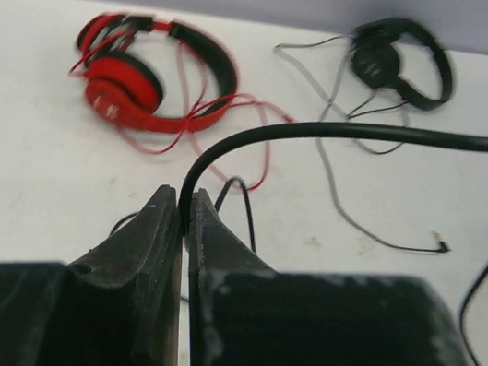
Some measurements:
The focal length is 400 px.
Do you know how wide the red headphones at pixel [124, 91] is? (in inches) 7.3 in
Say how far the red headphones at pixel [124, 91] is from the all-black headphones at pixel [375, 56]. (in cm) 36.6 cm
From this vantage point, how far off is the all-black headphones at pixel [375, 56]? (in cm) 56.4 cm
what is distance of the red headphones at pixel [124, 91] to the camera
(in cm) 42.6 cm
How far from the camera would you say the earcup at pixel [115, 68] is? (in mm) 421 mm
